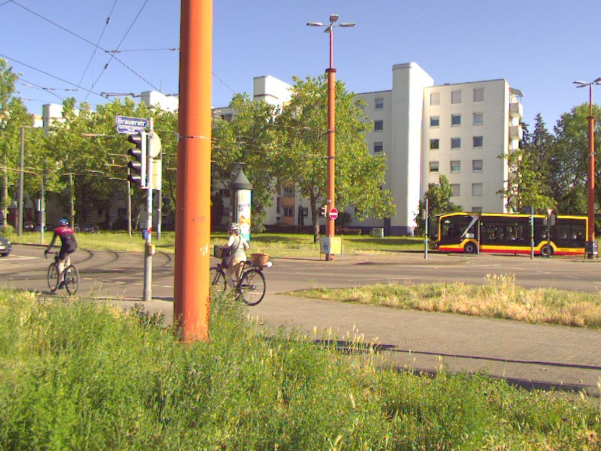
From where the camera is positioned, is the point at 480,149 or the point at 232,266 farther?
the point at 480,149

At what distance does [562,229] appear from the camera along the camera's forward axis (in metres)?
48.3

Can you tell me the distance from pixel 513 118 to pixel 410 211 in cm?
2220

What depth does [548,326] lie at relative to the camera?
355 inches

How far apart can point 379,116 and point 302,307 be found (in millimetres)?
67995

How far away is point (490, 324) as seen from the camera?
9.12m

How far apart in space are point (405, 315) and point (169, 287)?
14.8 feet

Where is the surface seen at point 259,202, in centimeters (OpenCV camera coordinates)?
(-512, -275, 7185)

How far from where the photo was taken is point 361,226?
242 ft

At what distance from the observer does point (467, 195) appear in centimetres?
7094

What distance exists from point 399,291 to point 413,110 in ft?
203

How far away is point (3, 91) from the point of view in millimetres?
43238

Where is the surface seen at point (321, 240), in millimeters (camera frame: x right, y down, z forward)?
(1130, 786, 31338)

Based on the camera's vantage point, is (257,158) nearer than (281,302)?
No

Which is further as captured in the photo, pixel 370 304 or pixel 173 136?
pixel 370 304

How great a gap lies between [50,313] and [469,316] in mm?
6635

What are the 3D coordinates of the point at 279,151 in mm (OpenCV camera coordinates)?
(-1928, -6533, 52636)

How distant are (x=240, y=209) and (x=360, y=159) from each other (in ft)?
59.6

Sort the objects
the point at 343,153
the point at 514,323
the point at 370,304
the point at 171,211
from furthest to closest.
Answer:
the point at 343,153 > the point at 370,304 > the point at 514,323 > the point at 171,211

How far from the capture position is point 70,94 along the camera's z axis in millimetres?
58755

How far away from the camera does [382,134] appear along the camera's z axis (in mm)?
75791

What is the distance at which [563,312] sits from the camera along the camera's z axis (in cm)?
1011

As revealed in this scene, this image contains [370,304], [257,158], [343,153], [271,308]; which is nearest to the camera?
[271,308]
